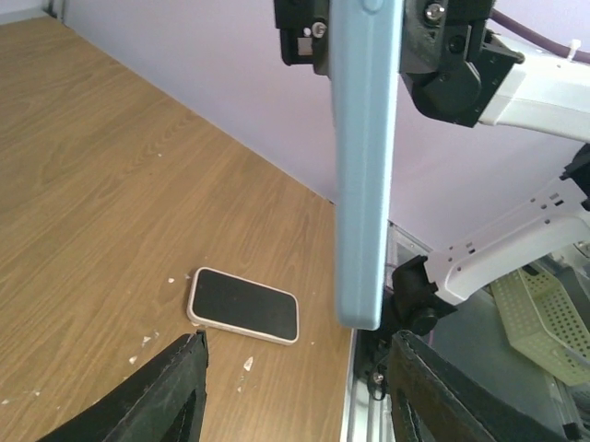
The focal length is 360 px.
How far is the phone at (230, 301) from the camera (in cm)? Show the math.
True size ≈ 15.1 cm
Edge pixels: (190, 292), (298, 318)
Apparent size = √((298 − 190)² + (318 − 292)²) = 111 px
Depth = focal length × true size / apparent size = 360 × 15.1 / 111 = 49.0 cm
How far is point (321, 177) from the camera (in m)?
0.783
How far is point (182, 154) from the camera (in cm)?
59.7
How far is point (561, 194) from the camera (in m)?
0.395
